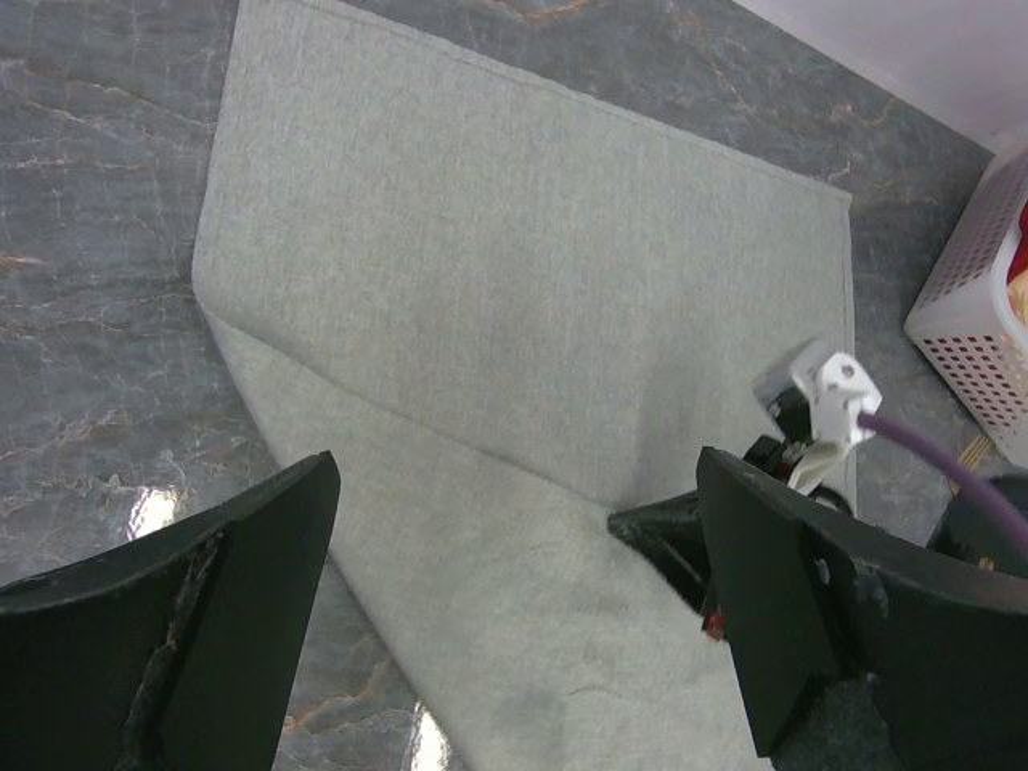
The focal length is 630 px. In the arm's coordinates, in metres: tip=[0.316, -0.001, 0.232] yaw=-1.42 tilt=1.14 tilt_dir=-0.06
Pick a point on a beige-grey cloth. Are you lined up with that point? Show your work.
Beige-grey cloth: at (487, 285)
Going straight down, the gripper lands at: (361, 500)
Offset right in the picture ≈ 0.071 m
Offset up in the picture ≈ 0.135 m
Picture right, in the arm's axes = (cos(yaw), sin(yaw)) = (cos(-1.42), sin(-1.42)) = (0.150, -0.989)
Picture up, in the arm's axes = (-sin(yaw), cos(yaw)) = (0.989, 0.150)
Move = offset right × picture right + offset up × picture up = 0.071 × (0.150, -0.989) + 0.135 × (0.989, 0.150) = (0.144, -0.050) m
Target = tip + move = (0.316, -0.001) + (0.144, -0.050) = (0.460, -0.051) m
Length of the move = √(0.144² + (-0.050)²) = 0.152 m
Lined up (within 0.02 m)? 0.152 ≥ 0.02, so no
